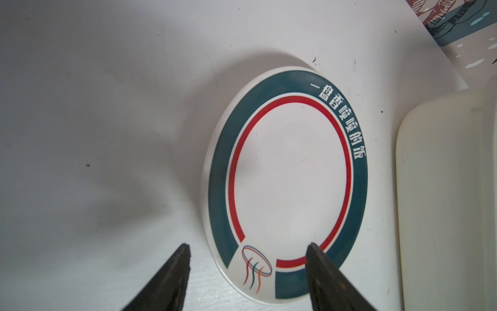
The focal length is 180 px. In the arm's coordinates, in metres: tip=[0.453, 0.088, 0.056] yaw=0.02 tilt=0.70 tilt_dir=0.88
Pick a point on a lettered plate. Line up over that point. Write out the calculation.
Lettered plate: at (285, 174)
Where the gripper would land: (223, 231)
Offset right in the picture ~ 0.061 m
Offset up in the picture ~ 0.035 m
Picture right, in the arm's axes = (cos(yaw), sin(yaw)) = (cos(0.02), sin(0.02)) = (1.000, 0.020)
Picture up, in the arm's axes = (-sin(yaw), cos(yaw)) = (-0.020, 1.000)
Move = offset right * picture right + offset up * picture up = 0.061 * (1.000, 0.020) + 0.035 * (-0.020, 1.000) = (0.060, 0.036) m
Target = tip + move = (0.453, 0.088) + (0.060, 0.036) = (0.513, 0.124) m
Distance to move = sqrt(0.060**2 + 0.036**2) = 0.070 m
Lined up before moving (within 0.02 m)? 0.070 >= 0.02, so no
